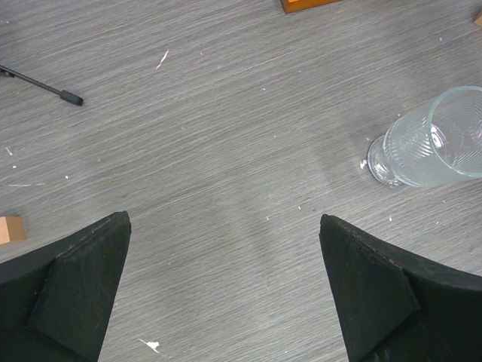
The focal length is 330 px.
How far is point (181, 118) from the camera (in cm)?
34.3
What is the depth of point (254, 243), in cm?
32.7
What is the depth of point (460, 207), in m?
0.337
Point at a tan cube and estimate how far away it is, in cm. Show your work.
Pixel: (2, 229)
Opposite edges: (0, 217), (5, 243)
Size in pixels = √((5 − 0)² + (243 − 217)²) = 26 px
Real size ≈ 2.5 cm
Distance from the camera = focal length × real size ÷ size in pixels = 330 × 2.5 ÷ 26 = 31.7 cm
